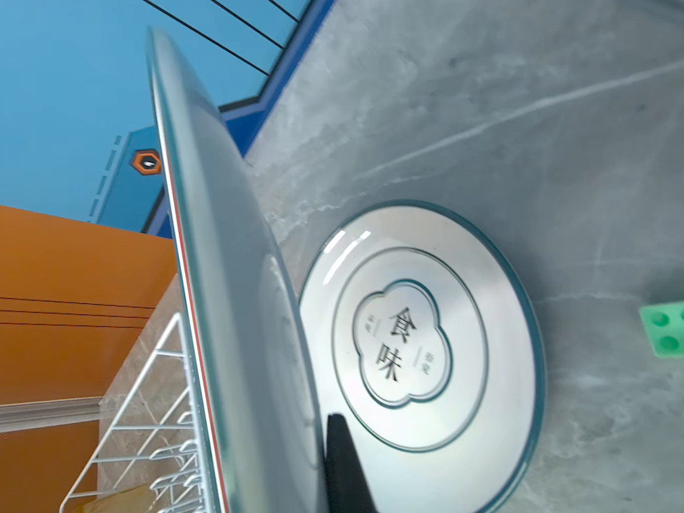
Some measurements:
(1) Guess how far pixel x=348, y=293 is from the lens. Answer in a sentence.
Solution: Measured from the camera, pixel x=348, y=293 is 29.2 centimetres away.
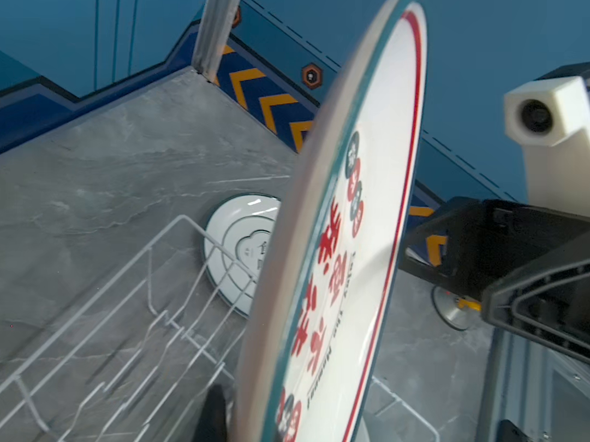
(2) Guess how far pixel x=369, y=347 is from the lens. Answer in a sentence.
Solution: Measured from the camera, pixel x=369, y=347 is 23.1 centimetres away.
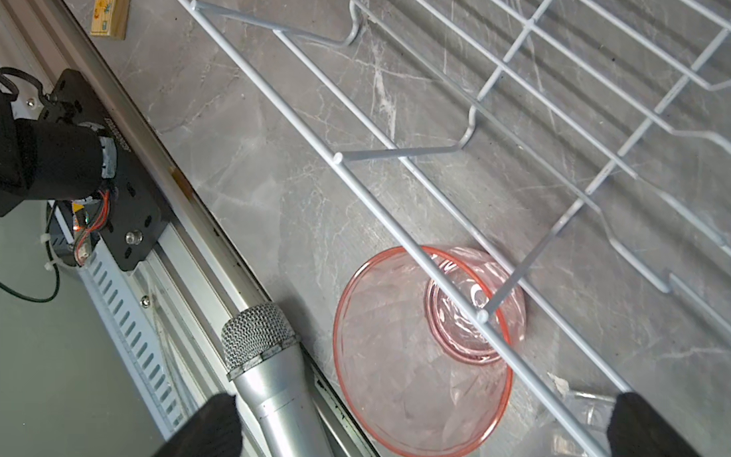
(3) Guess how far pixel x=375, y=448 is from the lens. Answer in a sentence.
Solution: Measured from the camera, pixel x=375, y=448 is 32.3 centimetres away.
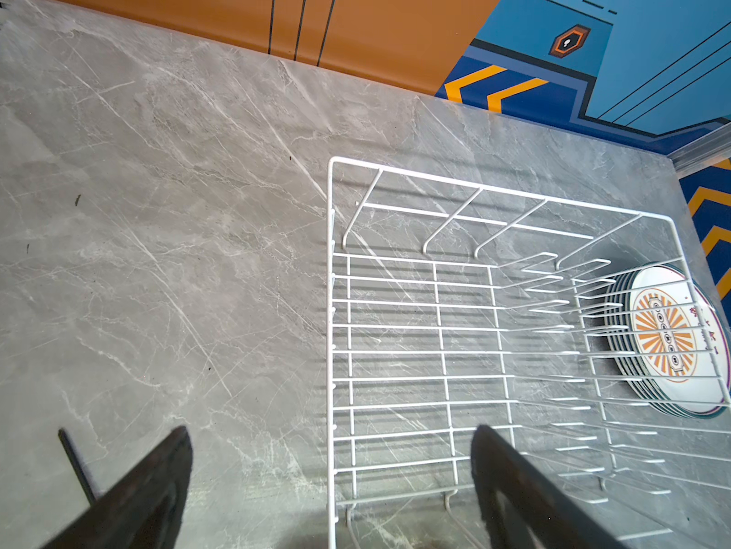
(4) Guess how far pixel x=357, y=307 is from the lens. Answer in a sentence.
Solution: Measured from the camera, pixel x=357, y=307 is 36.4 centimetres away.
